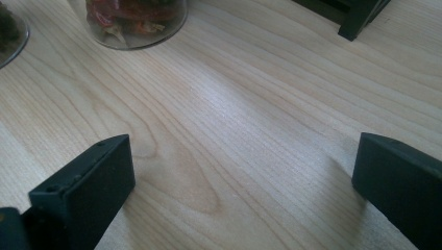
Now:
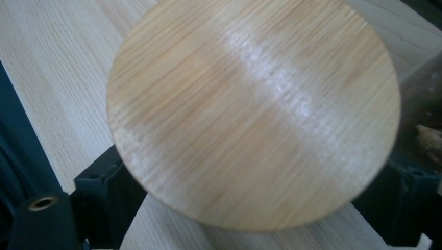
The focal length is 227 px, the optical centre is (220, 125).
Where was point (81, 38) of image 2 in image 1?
out of view
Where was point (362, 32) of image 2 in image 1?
out of view
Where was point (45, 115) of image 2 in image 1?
out of view
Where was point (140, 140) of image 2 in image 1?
out of view
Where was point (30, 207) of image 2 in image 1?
on the gripper
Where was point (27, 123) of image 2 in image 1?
out of view
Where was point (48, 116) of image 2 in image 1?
out of view
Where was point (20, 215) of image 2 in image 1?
out of view
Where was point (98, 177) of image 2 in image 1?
on the gripper
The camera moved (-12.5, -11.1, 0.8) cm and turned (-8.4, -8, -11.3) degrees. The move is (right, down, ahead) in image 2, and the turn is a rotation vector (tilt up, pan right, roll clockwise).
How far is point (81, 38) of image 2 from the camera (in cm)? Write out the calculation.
In image 1: out of view, so can't triangulate
Estimated depth ≈ 16.8 cm
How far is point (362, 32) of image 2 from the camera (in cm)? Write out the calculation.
In image 1: out of view, so can't triangulate
Estimated depth ≈ 5.6 cm
